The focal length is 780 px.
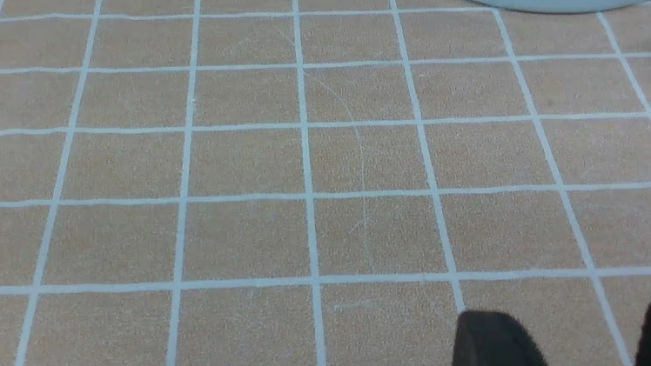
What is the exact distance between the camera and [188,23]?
1.205 feet

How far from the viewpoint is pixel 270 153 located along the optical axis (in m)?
0.312

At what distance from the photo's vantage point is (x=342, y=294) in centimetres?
26.8

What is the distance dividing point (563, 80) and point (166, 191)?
17.8 centimetres

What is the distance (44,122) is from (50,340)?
0.106 metres

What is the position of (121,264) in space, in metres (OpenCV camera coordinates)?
(-0.072, 0.029, 0.272)

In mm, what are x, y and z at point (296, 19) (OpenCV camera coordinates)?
(-14, -78, 372)

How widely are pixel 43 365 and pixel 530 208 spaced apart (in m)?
0.180

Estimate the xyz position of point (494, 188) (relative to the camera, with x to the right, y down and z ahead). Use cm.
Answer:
(6.4, 0.2, 30.5)

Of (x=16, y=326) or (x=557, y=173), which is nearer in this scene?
(x=16, y=326)

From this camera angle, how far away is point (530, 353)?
0.100 meters

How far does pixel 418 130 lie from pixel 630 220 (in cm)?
8.6

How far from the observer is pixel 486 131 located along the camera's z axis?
1.068 feet

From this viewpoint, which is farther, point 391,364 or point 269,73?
point 269,73

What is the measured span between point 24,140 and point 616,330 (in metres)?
0.230

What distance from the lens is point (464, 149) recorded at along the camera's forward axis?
0.318m

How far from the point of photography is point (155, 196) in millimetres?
294

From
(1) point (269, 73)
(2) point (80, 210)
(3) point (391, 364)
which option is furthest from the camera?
(1) point (269, 73)

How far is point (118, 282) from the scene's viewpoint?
267mm

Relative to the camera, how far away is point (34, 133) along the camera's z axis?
314mm

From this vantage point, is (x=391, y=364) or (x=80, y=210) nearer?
(x=391, y=364)

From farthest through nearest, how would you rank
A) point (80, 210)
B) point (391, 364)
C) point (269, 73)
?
point (269, 73) → point (80, 210) → point (391, 364)

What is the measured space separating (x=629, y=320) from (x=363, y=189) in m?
0.101
